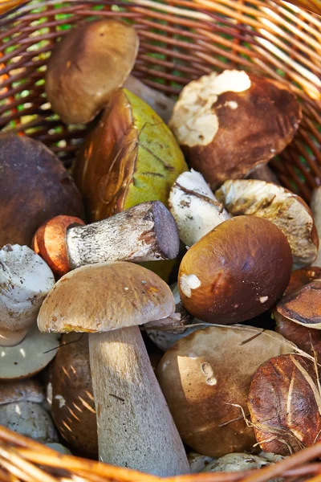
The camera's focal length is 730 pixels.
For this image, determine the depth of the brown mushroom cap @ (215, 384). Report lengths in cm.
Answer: I'd say 45.2cm.
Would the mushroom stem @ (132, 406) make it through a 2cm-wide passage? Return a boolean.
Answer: false
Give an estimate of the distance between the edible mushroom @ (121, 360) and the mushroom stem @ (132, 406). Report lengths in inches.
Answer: I'd say 1.1in.
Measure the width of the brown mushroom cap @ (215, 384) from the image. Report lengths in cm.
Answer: Maybe 8.2cm.
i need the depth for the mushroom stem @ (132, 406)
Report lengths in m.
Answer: Close to 0.426m.
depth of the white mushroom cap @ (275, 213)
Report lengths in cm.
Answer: Looks like 50.0cm.
